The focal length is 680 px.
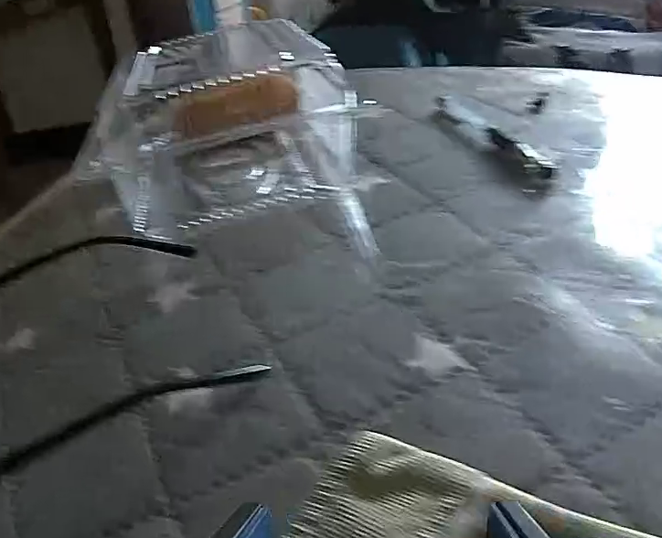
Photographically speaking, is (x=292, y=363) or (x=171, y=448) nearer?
(x=171, y=448)

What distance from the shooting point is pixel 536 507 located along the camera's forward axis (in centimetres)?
16.9

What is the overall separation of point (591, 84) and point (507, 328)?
30.7 centimetres

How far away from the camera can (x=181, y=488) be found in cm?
19.8

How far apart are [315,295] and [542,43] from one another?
4.888 ft

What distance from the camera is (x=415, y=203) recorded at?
337 mm

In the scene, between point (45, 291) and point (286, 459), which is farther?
point (45, 291)

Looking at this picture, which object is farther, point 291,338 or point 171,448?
point 291,338

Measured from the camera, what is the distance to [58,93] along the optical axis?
8.542ft

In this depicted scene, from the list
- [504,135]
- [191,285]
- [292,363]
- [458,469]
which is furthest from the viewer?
[504,135]

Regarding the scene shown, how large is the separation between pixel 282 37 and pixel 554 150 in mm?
175

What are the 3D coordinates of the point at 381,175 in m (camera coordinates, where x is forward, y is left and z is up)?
(0.371, -0.027, 0.052)

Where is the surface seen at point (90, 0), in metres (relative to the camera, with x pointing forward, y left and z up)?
(2.326, 0.914, 1.032)

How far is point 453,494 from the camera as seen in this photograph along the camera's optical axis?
0.174m

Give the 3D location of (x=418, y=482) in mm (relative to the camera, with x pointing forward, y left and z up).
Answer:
(179, -24, -59)

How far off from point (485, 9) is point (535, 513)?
53.38 inches

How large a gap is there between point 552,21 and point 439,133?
4.620 feet

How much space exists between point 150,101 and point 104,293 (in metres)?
0.096

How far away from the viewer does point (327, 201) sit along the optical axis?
352 millimetres

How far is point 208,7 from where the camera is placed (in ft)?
10.308

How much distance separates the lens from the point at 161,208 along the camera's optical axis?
0.337 meters

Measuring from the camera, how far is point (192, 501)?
192 mm

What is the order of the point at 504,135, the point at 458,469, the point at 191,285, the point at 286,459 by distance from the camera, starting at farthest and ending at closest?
the point at 504,135 → the point at 191,285 → the point at 286,459 → the point at 458,469
